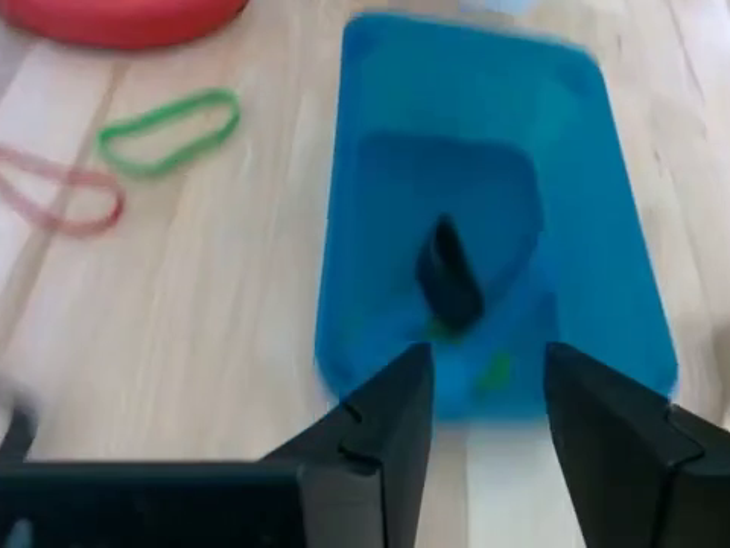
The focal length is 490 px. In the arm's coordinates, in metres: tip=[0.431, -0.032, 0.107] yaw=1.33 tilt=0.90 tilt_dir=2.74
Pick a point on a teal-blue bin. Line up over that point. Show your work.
Teal-blue bin: at (478, 142)
Where the gripper would land: (412, 456)
Error right in the picture ≈ 0.033 m
Error up in the picture ≈ 0.178 m
Picture right, in the arm's axes = (cos(yaw), sin(yaw)) = (cos(1.33), sin(1.33)) = (0.238, 0.971)
Picture up, in the arm's axes = (-sin(yaw), cos(yaw)) = (-0.971, 0.238)
Move = error right × picture right + error up × picture up = 0.033 × (0.238, 0.971) + 0.178 × (-0.971, 0.238) = (-0.165, 0.074) m
New position = tip + move = (0.431, -0.032) + (-0.165, 0.074) = (0.266, 0.042) m
Distance to move = √((-0.165)² + 0.074²) = 0.181 m
Already lined up (within 0.02 m)? 0.181 ≥ 0.02, so no
